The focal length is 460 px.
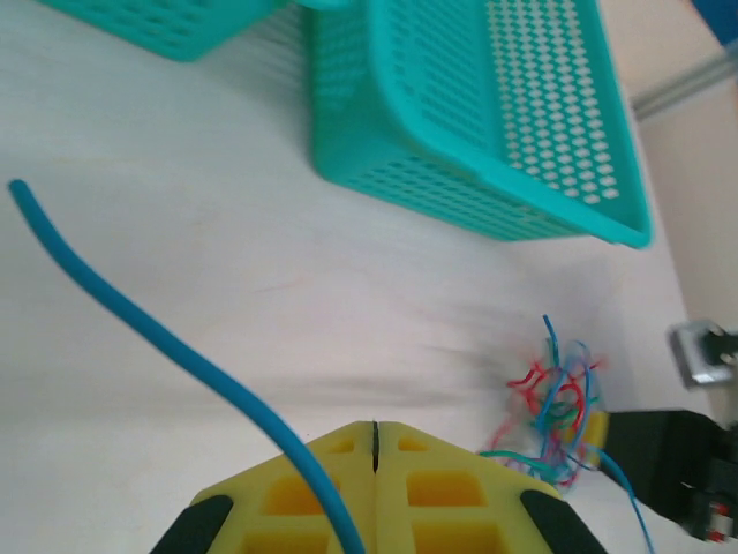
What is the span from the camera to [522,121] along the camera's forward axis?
0.410 meters

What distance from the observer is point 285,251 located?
251 millimetres

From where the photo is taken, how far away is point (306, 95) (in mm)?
293

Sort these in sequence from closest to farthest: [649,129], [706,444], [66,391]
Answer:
[66,391], [706,444], [649,129]

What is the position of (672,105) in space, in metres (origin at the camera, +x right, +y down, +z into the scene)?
(0.510, -0.287, 0.754)

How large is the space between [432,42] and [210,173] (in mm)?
265

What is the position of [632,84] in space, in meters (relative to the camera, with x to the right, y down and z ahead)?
(0.441, -0.321, 0.753)

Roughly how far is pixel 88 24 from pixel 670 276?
710mm

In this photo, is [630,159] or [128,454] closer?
[128,454]

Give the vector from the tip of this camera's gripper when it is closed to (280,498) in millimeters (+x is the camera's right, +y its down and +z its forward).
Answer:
(-15, -1, -25)

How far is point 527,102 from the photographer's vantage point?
0.408 meters

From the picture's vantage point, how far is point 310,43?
0.302m

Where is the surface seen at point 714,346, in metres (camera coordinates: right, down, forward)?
(0.218, 0.044, 0.284)

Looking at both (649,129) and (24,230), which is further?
(649,129)

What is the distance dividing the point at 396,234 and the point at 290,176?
0.274 ft

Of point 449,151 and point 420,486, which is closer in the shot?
point 420,486

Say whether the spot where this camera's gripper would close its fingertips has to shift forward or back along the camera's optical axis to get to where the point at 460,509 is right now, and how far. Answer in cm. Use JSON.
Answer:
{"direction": "back", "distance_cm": 3.3}

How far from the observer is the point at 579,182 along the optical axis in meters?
0.360

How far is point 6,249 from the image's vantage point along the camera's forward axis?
0.173m

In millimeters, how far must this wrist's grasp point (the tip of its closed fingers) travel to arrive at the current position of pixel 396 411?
181

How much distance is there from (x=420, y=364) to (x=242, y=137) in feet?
0.568

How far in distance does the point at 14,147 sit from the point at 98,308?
0.074 m

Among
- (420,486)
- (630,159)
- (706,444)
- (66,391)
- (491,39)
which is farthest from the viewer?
(491,39)

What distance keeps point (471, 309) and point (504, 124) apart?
7.49 inches

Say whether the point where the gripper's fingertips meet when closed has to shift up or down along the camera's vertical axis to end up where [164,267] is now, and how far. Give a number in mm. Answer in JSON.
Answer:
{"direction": "up", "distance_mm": 39}

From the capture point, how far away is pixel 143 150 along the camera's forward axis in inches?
8.53

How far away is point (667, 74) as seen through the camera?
2.409ft
